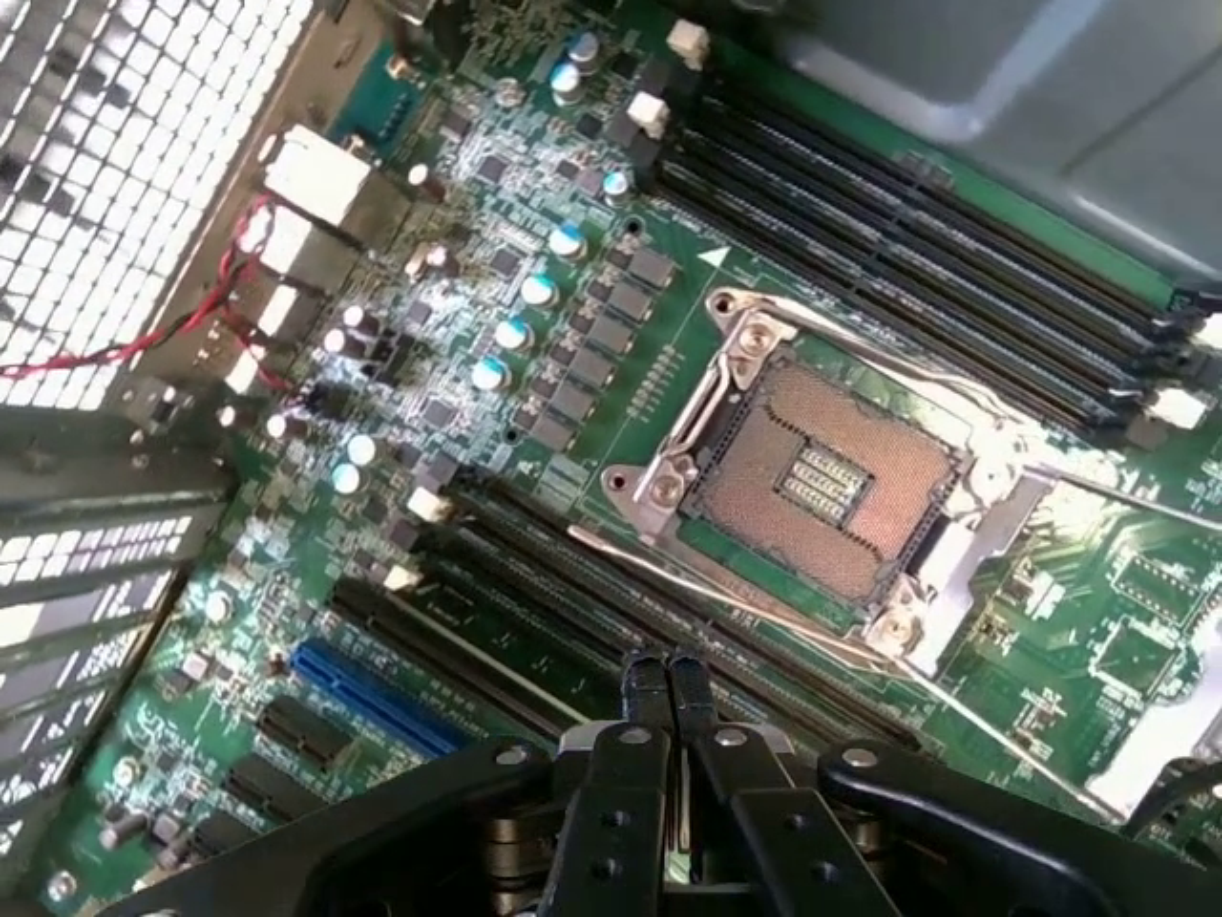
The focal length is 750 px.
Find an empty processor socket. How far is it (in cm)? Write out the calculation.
Position in the image: (821, 469)
Endpoints: (723, 425), (919, 539)
Apparent size = sqrt((919 - 723)**2 + (539 - 425)**2) = 227 px
Actual size ~ 5.9 cm
Distance = focal length * actual size / apparent size = 750 * 5.9 / 227 = 19.5 cm
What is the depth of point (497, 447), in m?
0.211
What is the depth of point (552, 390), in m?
0.208
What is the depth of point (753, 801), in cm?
9.0
